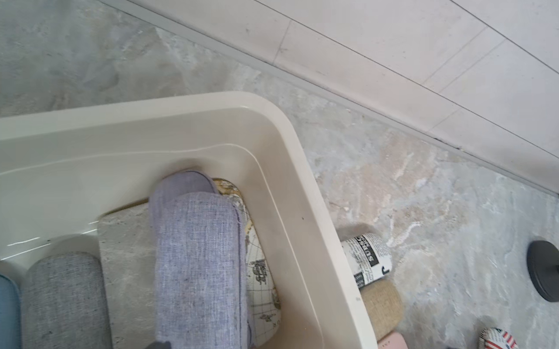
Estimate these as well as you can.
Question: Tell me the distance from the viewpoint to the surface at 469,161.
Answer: About 55.0 cm.

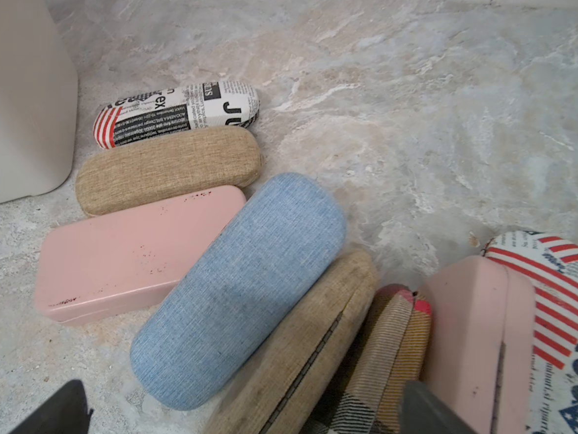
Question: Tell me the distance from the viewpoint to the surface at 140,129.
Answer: About 28.1 cm.

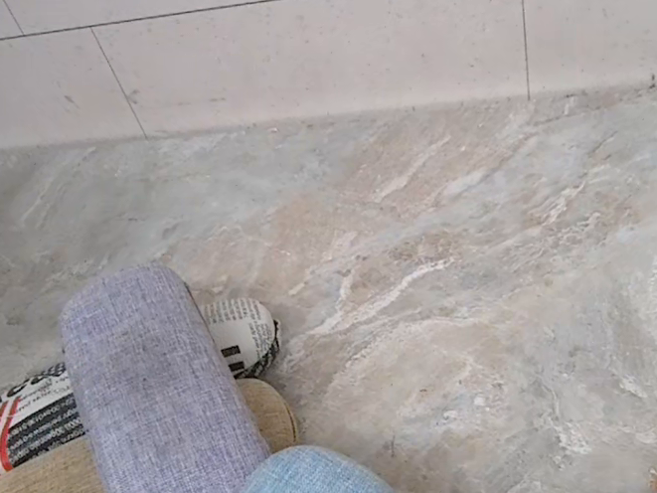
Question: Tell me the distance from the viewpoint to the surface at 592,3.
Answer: About 48.2 cm.

